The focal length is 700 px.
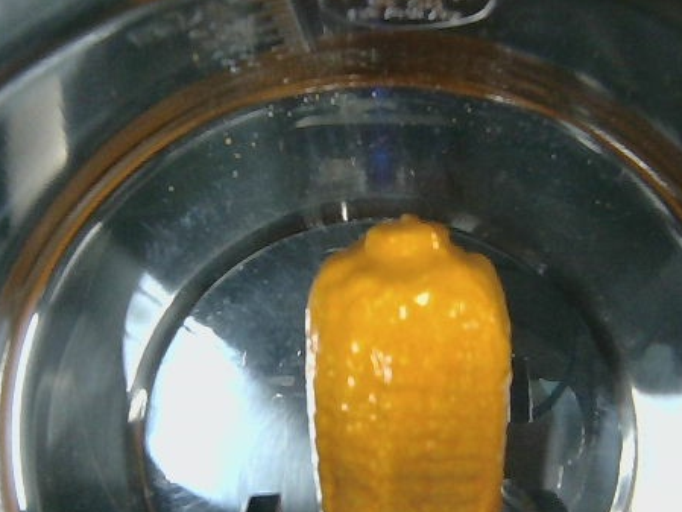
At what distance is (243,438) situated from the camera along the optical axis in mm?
199

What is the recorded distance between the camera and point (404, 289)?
15.2 cm

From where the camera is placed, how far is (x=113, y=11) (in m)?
0.141

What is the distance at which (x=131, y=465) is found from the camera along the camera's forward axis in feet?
0.657

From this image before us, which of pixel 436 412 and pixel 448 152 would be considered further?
pixel 448 152

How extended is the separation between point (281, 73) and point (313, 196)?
34 mm

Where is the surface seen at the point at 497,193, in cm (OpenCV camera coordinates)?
(4.2, -1.7, 18.8)

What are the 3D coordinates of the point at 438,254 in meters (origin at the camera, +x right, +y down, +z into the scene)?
(0.021, 0.000, 0.153)

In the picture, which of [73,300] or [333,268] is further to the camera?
[73,300]

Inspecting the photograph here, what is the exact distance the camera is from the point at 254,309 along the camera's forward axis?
0.641 ft

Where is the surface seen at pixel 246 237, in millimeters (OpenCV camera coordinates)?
(-26, -5, 193)

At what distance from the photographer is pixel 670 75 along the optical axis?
0.498ft

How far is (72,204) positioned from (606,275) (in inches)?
5.54

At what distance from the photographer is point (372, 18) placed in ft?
0.526

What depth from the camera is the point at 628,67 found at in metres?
0.156

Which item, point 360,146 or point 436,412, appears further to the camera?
point 360,146

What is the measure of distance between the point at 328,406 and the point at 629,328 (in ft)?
0.281

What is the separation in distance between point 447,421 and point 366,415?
0.058 feet

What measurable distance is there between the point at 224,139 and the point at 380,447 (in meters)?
0.090

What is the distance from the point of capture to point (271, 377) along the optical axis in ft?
0.644

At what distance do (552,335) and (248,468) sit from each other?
0.306ft
